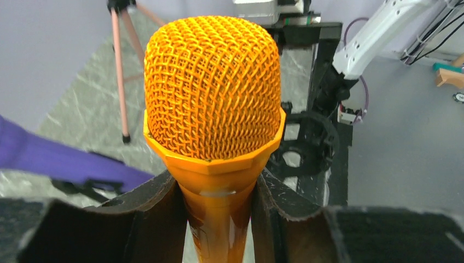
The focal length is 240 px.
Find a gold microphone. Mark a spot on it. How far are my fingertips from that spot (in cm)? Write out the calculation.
Where the fingertips would meet: at (221, 160), depth ≈ 14.9 cm
Gold microphone: at (215, 114), depth ≈ 6.8 cm
Forward = object depth - fingertip depth = 6.8 - 14.9 = -8.1 cm
Right of the fingertips ≈ 0.1 cm
Down from the fingertips ≈ -2.3 cm
Straight-line distance = √(forward² + right² + down²) = √((-8.1)² + 0.1² + (-2.3)²) = 8.4 cm
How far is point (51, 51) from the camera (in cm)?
63.8
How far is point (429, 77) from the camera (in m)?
0.735
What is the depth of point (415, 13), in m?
0.415
